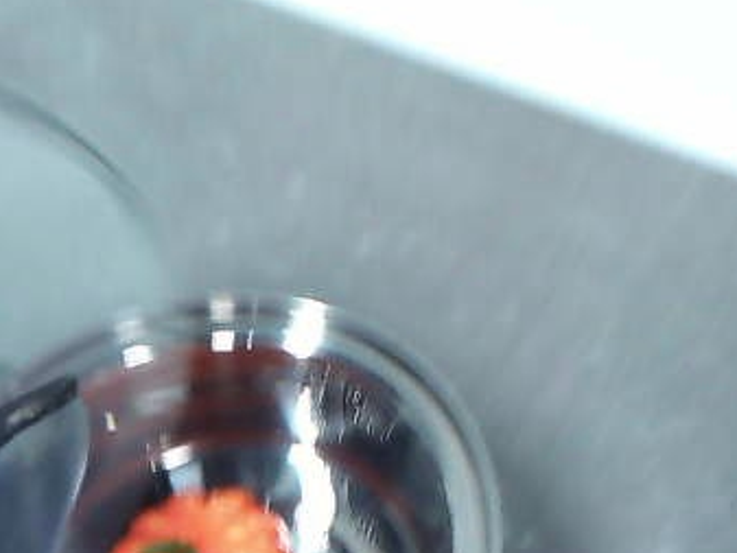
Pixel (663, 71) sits 28.8 in from the camera.
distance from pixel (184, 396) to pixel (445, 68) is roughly 17.1 in
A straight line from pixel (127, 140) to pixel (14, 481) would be 26.7 in long.
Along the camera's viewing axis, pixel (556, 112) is 30.9 in out.
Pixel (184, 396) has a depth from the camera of 19.3 in.
